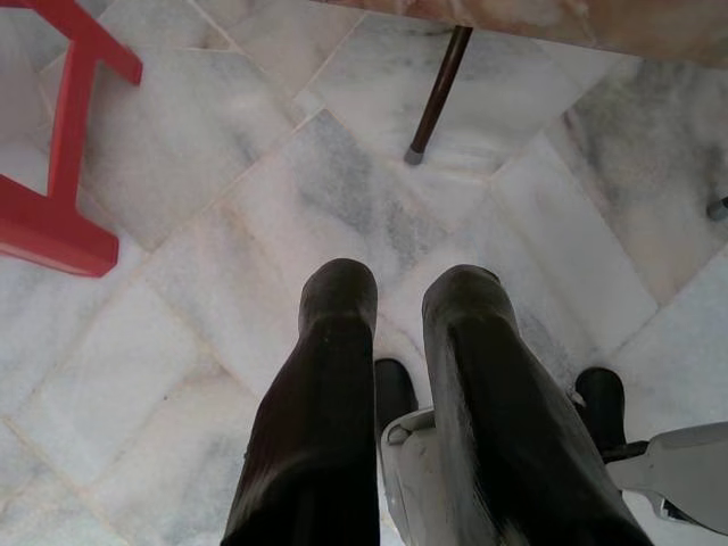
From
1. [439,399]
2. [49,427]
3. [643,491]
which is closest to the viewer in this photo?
[439,399]

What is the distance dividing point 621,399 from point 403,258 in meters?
0.356

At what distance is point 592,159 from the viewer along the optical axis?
0.705 m

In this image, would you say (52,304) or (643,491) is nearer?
(643,491)

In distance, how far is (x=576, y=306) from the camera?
0.672 metres

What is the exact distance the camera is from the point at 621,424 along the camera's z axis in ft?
1.991

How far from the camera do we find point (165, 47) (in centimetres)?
68.8

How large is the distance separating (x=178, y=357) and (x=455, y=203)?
0.453 meters

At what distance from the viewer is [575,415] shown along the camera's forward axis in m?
0.070

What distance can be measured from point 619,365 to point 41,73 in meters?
0.947

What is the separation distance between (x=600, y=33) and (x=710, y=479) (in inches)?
15.87

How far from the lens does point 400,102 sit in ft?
2.282

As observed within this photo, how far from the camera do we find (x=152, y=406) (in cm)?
62.9

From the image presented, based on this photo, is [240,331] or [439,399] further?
[240,331]

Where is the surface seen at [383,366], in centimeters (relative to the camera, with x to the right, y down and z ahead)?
(2.5, 12.7, 64.4)

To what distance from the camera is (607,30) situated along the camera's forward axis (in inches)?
17.41

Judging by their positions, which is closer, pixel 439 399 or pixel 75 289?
pixel 439 399

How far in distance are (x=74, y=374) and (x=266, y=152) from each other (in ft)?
1.342

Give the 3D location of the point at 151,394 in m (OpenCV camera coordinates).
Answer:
(-0.294, 0.162, 0.631)

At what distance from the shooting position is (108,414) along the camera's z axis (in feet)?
2.055

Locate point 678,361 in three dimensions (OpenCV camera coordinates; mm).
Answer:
(457, 124, 669)

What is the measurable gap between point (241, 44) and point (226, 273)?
1.148 feet

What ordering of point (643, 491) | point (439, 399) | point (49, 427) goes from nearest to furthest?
point (439, 399)
point (643, 491)
point (49, 427)
